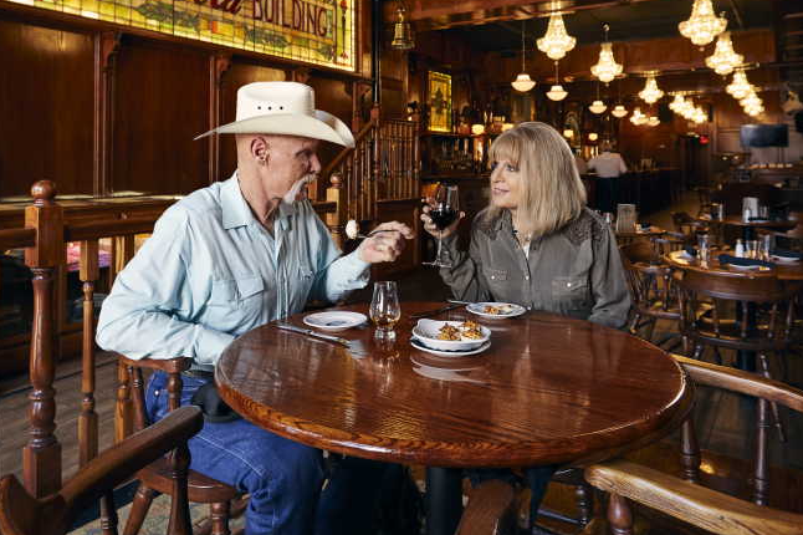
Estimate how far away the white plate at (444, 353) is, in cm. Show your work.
Opposite edges: (410, 343), (489, 347)
Real size ≈ 20.1 cm
Size in pixels = √((489 - 410)² + (347 - 343)²) = 79 px
Focal length ≈ 590 px
Distance from the camera = focal length × real size / size in pixels = 590 × 20.1 / 79 = 150.1 cm
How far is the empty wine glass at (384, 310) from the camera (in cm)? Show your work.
Opposite edges: (389, 280), (380, 338)
Real size ≈ 14.8 cm
Size in pixels = √((389 - 380)² + (338 - 280)²) = 59 px
Distance from the camera = focal length × real size / size in pixels = 590 × 14.8 / 59 = 148.0 cm
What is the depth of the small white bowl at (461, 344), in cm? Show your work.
Opposite edges: (412, 333), (489, 339)
Real size ≈ 19.9 cm
Size in pixels = √((489 - 412)² + (339 - 333)²) = 77 px
Distance from the camera = focal length × real size / size in pixels = 590 × 19.9 / 77 = 152.5 cm
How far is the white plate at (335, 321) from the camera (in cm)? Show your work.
Opposite edges: (303, 320), (367, 320)
Real size ≈ 19.2 cm
Size in pixels = 367 - 303 = 64 px
Distance from the camera = focal length × real size / size in pixels = 590 × 19.2 / 64 = 177.0 cm
